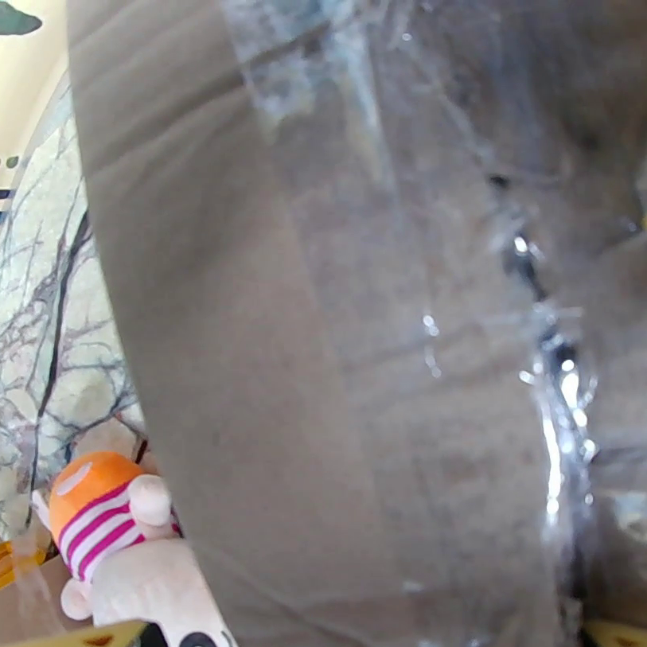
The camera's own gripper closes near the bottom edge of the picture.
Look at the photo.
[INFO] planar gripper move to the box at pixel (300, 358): Left by 0.4 cm, up by 5.2 cm
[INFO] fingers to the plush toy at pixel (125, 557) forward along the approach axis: 13.0 cm
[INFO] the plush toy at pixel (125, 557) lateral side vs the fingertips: Left
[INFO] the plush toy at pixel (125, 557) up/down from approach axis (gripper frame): Down by 11.2 cm
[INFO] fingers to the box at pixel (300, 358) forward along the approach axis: 1.0 cm
